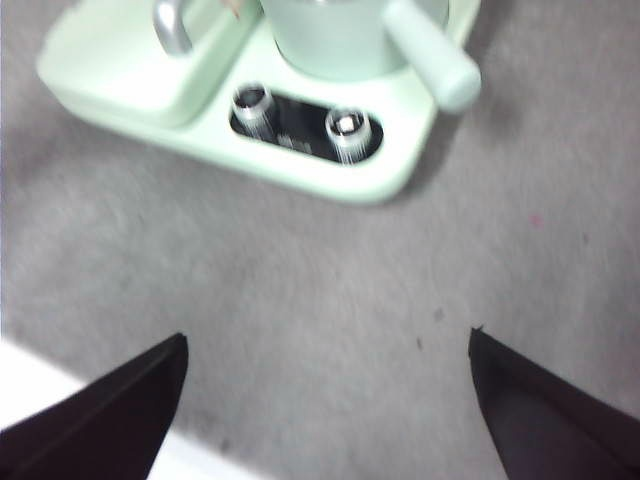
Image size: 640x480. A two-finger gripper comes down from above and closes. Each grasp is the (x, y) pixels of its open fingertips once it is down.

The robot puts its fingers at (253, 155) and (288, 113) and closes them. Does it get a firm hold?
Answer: No

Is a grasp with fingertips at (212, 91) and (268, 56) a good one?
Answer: No

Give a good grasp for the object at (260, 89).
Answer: [[227, 126], [288, 95]]

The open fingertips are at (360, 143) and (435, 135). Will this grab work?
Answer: No

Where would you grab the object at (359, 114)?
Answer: [[316, 145], [385, 127]]

